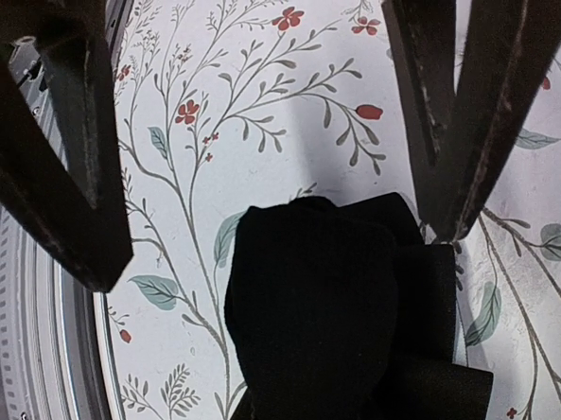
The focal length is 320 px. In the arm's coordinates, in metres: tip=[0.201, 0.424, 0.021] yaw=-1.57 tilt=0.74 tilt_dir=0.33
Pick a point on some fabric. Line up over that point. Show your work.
Fabric: at (365, 376)
Spot straight below the gripper: (307, 389)
Offset right in the picture: about 0.021 m
Offset up in the picture: about 0.010 m
Picture right, in the arm's axes = (cos(yaw), sin(yaw)) = (cos(-1.57), sin(-1.57)) = (0.001, -1.000)
Picture up, in the arm's axes = (-sin(yaw), cos(yaw)) = (1.000, 0.001)
Move = offset right * picture right + offset up * picture up = 0.021 * (0.001, -1.000) + 0.010 * (1.000, 0.001) = (0.010, -0.021) m
New position = tip + move = (0.201, 0.424) + (0.010, -0.021) = (0.211, 0.403) m
Distance to move = sqrt(0.010^2 + (-0.021)^2) = 0.023 m
Lined up to begin with (within 0.02 m)? 0.023 >= 0.02, so no
